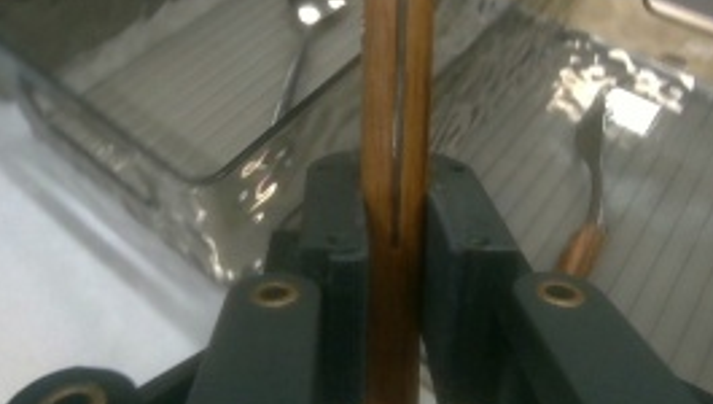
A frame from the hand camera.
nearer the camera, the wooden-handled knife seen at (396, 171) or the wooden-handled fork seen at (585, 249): the wooden-handled knife
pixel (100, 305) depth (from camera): 9.4 in
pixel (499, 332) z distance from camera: 3.0 in
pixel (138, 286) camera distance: 9.6 in
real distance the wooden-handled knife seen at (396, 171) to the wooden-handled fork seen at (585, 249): 7.6 in
